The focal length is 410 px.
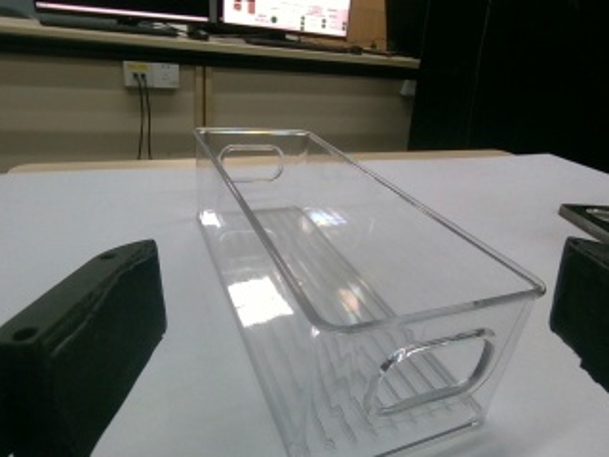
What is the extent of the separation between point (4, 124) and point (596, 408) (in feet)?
5.023

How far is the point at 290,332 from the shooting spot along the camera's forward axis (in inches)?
5.91

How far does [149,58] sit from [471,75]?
1.134m

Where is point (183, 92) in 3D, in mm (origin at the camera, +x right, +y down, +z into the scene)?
(-420, -475, 1449)

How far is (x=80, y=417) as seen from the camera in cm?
6.3

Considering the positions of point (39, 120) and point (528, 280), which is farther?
point (39, 120)

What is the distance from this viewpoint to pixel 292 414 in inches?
6.21

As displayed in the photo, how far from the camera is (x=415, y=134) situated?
156.3 cm

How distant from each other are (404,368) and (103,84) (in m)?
1.413

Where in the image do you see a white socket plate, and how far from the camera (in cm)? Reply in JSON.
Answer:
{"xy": [151, 75], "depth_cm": 136.8}

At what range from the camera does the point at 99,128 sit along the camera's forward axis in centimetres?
137.0

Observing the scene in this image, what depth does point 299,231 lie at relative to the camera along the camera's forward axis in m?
0.342

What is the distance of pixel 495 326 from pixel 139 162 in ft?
1.741

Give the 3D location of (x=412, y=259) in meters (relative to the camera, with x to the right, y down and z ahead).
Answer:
(0.061, 0.018, 0.232)

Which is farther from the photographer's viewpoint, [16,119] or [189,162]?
[16,119]

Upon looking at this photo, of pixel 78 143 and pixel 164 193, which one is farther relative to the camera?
pixel 78 143

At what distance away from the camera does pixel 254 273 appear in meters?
0.194

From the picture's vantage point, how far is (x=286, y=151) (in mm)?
352
